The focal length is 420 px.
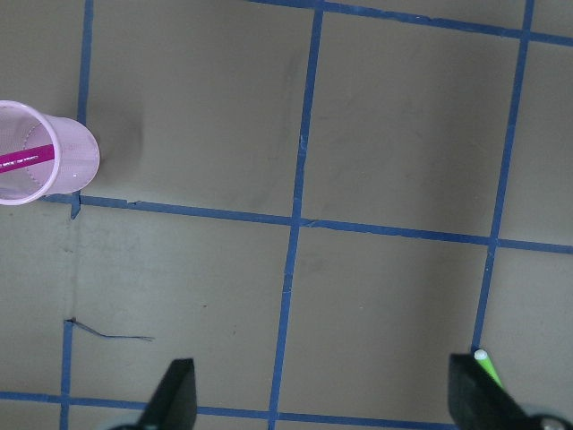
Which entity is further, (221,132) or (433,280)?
(433,280)

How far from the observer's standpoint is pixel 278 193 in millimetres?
476

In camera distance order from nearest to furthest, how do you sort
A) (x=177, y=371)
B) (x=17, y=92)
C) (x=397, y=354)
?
(x=177, y=371) → (x=17, y=92) → (x=397, y=354)

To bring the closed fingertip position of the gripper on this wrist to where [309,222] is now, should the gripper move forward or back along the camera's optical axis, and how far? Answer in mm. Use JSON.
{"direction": "forward", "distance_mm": 321}

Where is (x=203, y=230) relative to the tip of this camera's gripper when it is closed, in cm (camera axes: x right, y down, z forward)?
(-10.8, -4.2, 31.5)

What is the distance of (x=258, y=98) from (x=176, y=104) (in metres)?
0.090

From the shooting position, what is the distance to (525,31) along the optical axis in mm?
468

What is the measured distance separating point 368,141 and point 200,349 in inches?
12.33

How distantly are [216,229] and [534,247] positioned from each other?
382 mm

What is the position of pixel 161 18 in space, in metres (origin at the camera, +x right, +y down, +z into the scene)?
(-0.135, -0.213, 0.445)

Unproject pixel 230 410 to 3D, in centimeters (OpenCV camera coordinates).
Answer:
(-6.9, 23.6, 50.4)

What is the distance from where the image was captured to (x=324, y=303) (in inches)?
19.48

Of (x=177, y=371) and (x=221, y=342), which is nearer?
(x=177, y=371)

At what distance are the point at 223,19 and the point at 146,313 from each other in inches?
13.41

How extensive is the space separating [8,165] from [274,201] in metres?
0.260

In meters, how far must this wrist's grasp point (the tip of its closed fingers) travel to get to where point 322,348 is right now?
0.357

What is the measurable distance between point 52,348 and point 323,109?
0.416 m

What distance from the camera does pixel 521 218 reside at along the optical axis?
0.495m

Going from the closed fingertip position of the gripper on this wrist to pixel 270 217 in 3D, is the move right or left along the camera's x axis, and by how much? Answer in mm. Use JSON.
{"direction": "left", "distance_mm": 32}

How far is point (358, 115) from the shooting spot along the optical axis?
18.50 inches

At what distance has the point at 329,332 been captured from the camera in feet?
1.639

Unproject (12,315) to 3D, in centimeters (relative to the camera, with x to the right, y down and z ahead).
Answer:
(-31.5, 11.4, 47.4)

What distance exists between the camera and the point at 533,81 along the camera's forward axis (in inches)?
18.73

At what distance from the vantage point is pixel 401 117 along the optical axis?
0.473 metres

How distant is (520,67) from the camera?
473 millimetres

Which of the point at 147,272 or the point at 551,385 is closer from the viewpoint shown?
the point at 147,272

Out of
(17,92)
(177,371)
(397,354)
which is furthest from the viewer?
(397,354)
